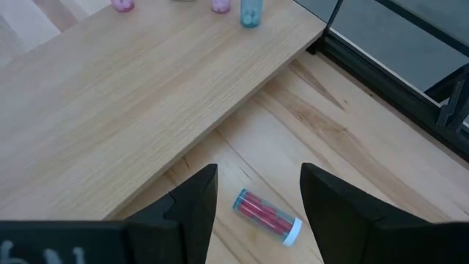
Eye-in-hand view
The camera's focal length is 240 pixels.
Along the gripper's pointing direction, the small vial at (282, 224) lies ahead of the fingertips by 78 mm.
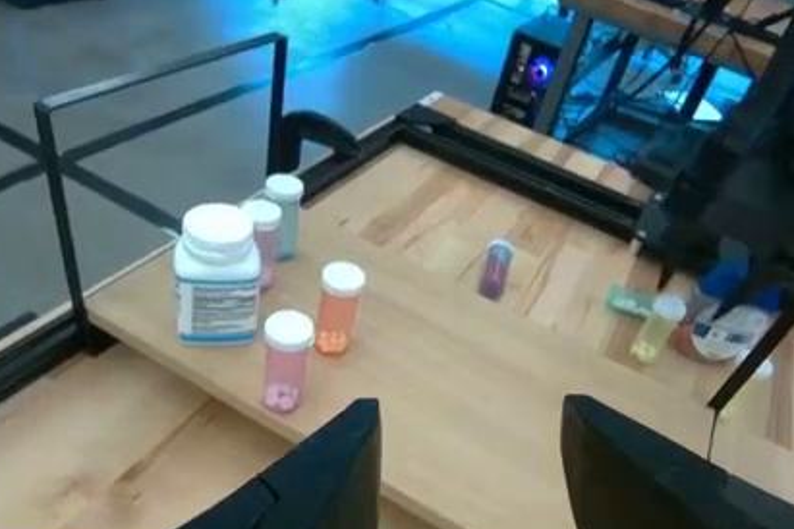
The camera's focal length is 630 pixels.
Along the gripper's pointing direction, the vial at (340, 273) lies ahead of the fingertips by 273 mm.
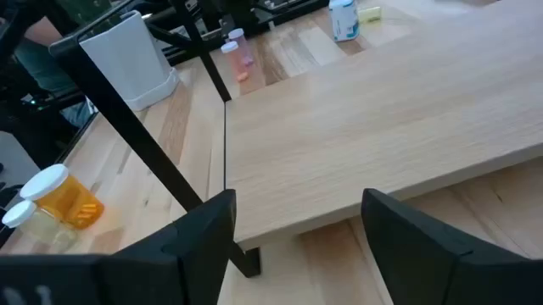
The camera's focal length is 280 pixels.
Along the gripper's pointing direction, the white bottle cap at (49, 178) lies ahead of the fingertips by 159 mm.
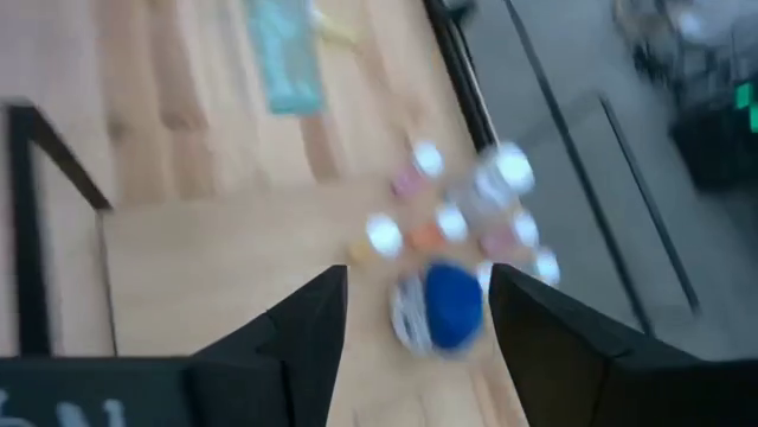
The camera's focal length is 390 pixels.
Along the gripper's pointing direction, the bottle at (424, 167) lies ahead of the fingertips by 231 mm.
